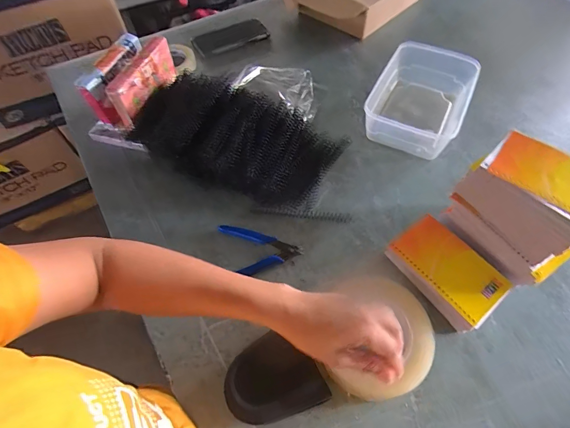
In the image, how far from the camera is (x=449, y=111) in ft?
2.116

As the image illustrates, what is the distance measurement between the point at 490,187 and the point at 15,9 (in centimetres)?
167.5

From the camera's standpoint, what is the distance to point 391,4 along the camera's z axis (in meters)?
0.809

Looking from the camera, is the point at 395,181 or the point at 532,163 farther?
the point at 395,181

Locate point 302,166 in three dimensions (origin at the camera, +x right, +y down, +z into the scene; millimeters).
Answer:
(29, -78, 550)

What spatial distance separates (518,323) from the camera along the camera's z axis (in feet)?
1.371

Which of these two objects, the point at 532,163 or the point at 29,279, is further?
the point at 532,163

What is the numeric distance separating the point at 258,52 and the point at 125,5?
1032mm

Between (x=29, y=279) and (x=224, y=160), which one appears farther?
(x=224, y=160)

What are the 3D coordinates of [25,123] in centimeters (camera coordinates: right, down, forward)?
(-98.2, -34.3, 133.9)

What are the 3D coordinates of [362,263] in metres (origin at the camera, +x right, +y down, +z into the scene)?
(0.115, 0.072, 0.487)

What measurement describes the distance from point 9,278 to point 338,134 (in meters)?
0.503

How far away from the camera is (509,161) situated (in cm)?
36.8

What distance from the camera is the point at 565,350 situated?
40.6cm

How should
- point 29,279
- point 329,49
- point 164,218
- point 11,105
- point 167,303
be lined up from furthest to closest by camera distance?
point 11,105 → point 329,49 → point 164,218 → point 167,303 → point 29,279

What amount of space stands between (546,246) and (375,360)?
237 millimetres

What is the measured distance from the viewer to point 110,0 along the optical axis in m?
1.201

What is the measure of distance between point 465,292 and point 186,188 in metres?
0.450

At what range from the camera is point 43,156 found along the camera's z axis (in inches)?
55.64

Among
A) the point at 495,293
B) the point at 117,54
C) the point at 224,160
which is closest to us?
the point at 495,293

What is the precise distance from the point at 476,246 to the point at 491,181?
9.9 cm

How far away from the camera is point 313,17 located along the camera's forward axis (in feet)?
2.582

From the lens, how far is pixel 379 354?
29.2 cm
